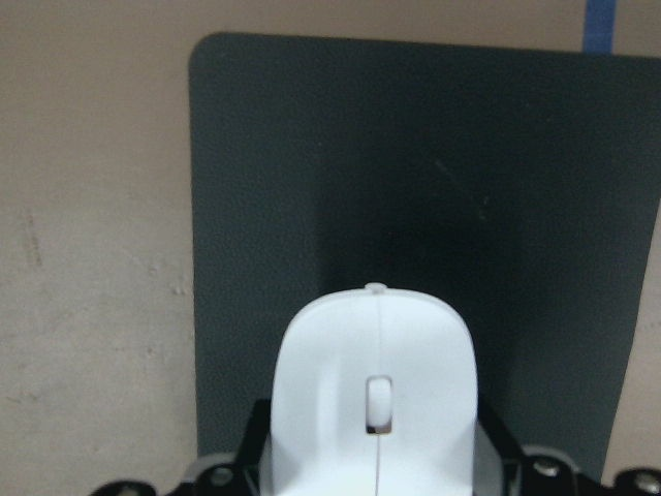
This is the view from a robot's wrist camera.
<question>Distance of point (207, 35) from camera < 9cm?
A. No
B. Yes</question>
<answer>A. No</answer>
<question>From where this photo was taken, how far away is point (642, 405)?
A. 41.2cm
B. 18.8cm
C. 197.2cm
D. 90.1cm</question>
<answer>B. 18.8cm</answer>
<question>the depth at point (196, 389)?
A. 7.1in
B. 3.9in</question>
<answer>A. 7.1in</answer>
